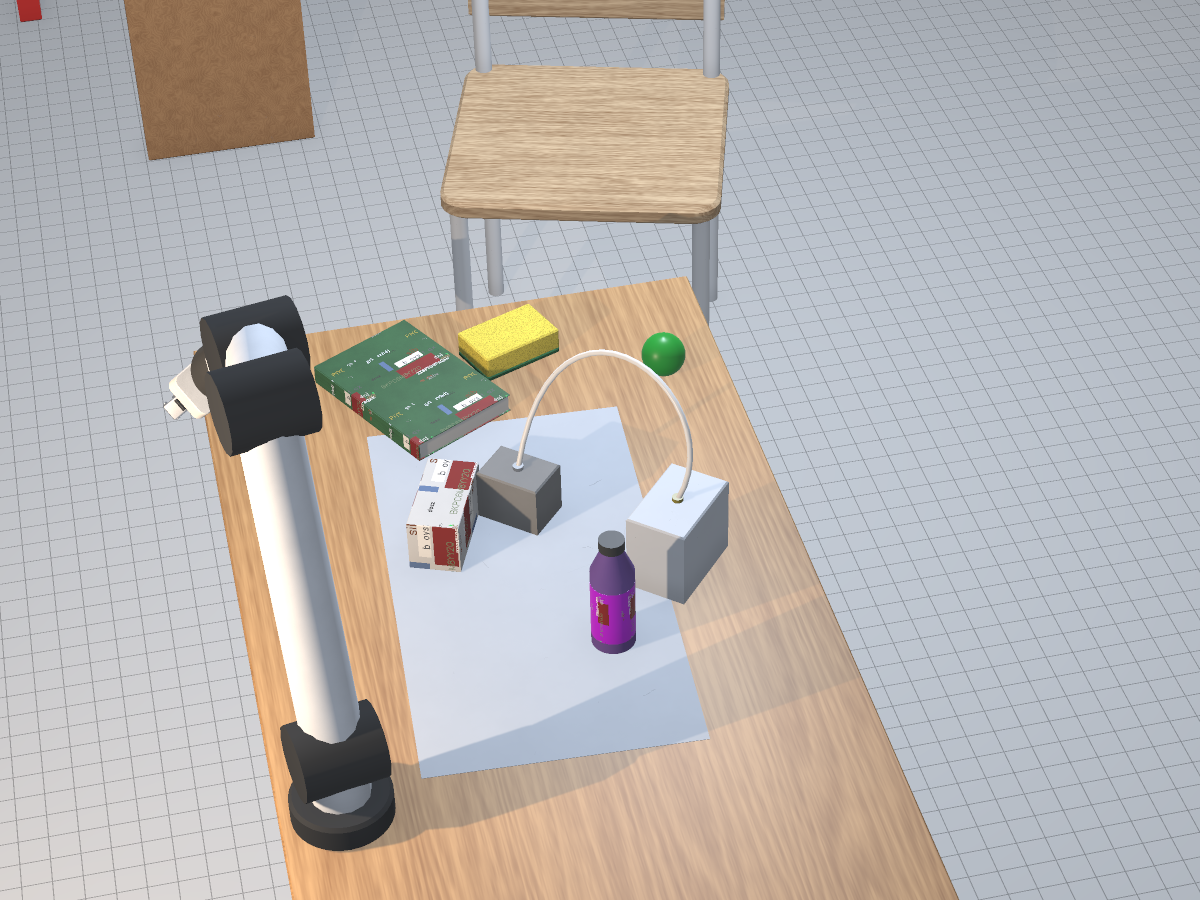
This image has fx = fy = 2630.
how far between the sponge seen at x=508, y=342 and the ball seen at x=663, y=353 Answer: 20 cm
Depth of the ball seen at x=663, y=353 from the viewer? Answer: 334 cm
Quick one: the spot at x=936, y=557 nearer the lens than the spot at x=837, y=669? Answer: No
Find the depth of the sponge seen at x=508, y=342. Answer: 338 cm
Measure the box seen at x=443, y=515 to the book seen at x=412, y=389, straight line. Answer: 30 cm
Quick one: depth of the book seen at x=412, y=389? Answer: 333 cm
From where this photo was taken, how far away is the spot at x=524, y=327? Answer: 341 cm
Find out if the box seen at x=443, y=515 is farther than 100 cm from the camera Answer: Yes
